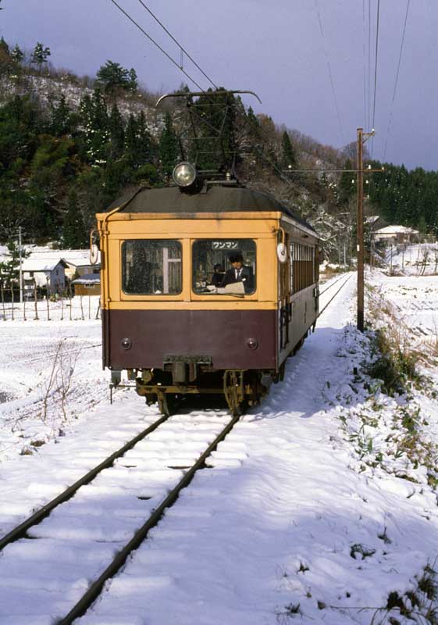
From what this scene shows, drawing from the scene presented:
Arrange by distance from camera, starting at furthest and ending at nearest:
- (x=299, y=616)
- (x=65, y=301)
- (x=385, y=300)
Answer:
1. (x=65, y=301)
2. (x=385, y=300)
3. (x=299, y=616)

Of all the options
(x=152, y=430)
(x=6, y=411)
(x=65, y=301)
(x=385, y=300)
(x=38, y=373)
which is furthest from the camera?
(x=65, y=301)

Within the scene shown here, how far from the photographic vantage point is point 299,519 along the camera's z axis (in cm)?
576

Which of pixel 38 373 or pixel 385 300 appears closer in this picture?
pixel 38 373

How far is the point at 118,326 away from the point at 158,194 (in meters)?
1.83

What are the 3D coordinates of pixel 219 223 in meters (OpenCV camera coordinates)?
(0.01, -1.14, 8.83)

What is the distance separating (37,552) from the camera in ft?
16.0

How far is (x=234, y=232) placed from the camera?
29.0 feet

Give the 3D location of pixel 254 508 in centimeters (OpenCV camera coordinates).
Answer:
(30, 166, 590)

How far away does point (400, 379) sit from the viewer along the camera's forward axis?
13.5 m

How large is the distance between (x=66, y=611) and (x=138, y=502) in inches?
74.5

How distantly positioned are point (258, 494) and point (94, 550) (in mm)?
1773

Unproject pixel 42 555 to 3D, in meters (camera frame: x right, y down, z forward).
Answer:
(-1.23, 1.69, 4.85)

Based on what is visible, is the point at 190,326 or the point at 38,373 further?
the point at 38,373

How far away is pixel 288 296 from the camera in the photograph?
33.9 ft

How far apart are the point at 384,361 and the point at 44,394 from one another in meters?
6.78

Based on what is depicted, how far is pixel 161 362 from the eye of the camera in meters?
9.02

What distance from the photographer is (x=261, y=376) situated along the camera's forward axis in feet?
30.4

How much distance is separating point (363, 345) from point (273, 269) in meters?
8.77

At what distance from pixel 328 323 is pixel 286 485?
18233 millimetres

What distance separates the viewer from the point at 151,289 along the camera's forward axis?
358 inches

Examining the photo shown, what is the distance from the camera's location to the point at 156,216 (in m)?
8.89

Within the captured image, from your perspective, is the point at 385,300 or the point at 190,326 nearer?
the point at 190,326
